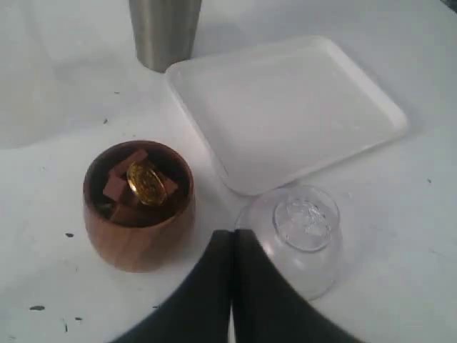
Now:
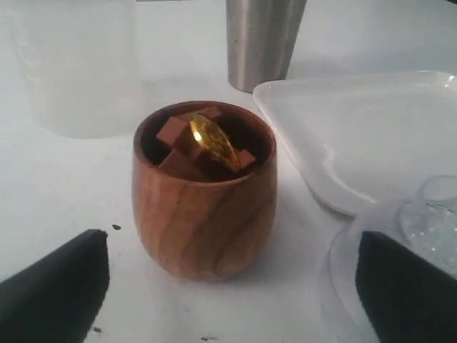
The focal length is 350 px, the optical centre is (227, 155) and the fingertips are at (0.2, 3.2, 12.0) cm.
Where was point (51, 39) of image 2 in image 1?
out of view
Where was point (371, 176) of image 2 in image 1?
[264, 155]
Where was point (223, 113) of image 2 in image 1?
[149, 152]
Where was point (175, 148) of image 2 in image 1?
[120, 204]
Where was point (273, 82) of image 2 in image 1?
[180, 64]
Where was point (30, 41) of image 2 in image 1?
out of view
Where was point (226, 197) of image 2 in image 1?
[162, 231]
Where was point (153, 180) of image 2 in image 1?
[107, 229]
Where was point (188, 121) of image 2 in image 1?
[126, 180]
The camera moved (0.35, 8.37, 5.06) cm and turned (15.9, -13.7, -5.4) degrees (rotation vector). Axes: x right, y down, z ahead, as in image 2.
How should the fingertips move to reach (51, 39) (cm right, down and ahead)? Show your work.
Match in image 1: out of view, so can't triangulate
Depth ≈ 23.5 cm
Right of the camera = (x − centre x) × depth / focal length = (51 − 227) × 23.5 / 350 = -11.8 cm
Down from the camera = (y − centre y) × depth / focal length = (39 − 155) × 23.5 / 350 = -7.8 cm
Offset = (right, down, depth) − fingertips = (-11.8, -7.8, 23.5) − (0.2, 3.2, 12.0) = (-12.0, -11.0, 11.5) cm
Between the fingers? no
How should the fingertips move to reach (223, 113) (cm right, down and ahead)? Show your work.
Match in image 1: (149, 152)
Lens distortion: small
Corrected for the turn = (149, 152) rotated by (-15.9, 13.7, 5.4) degrees = (229, 247)
Disparity in y = 247 − 113 = 134 px
Pixels from centre = 247 − 155 = 92 px
Depth = (focal length × move down − pixels from centre × move ahead) / disparity = (350 × 8.37 − 92 × 5.06) / 134 = (2929.5 − 465.52) / 134 = 2463.98 / 134 = 18.4 cm
Right of the camera = (x − centre x) × depth / focal length = (223 − 227) × 18.4 / 350 = -0.2 cm
Down from the camera = (y − centre y) × depth / focal length = (113 − 155) × 18.4 / 350 = -2.2 cm
Offset = (right, down, depth) − fingertips = (-0.2, -2.2, 18.4) − (0.2, 3.2, 12.0) = (-0.4, -5.4, 6.4) cm
Between the fingers? no
